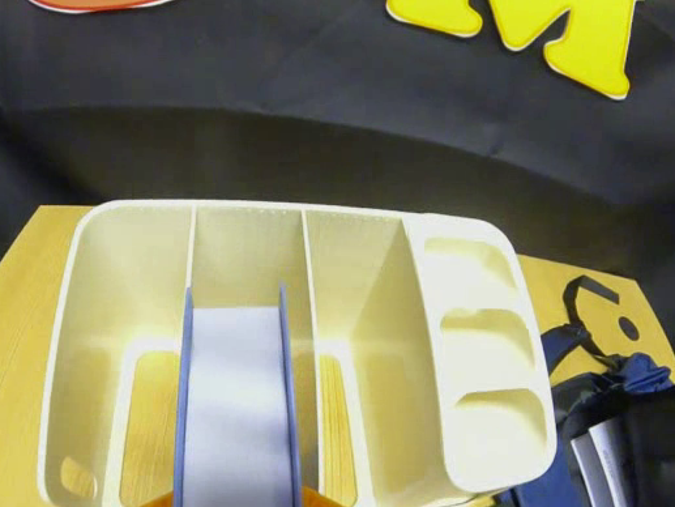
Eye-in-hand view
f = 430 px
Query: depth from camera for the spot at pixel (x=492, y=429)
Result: About 10.4 inches.
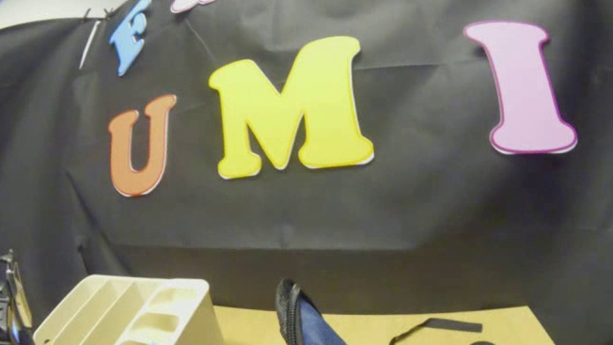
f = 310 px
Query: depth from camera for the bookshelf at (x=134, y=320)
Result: About 14.7 inches.
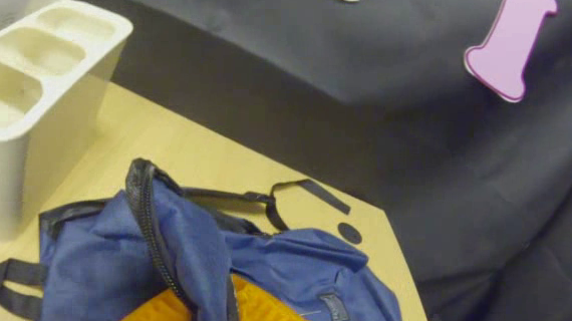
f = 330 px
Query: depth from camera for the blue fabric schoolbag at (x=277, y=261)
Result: About 13.6 inches.
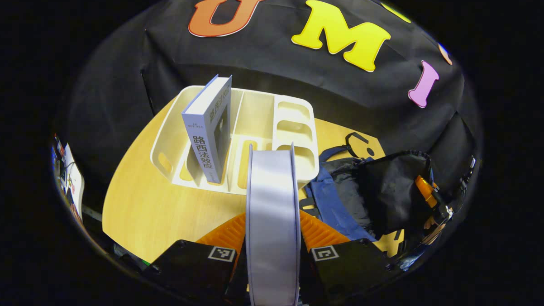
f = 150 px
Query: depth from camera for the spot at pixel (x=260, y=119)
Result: About 15.7 inches.
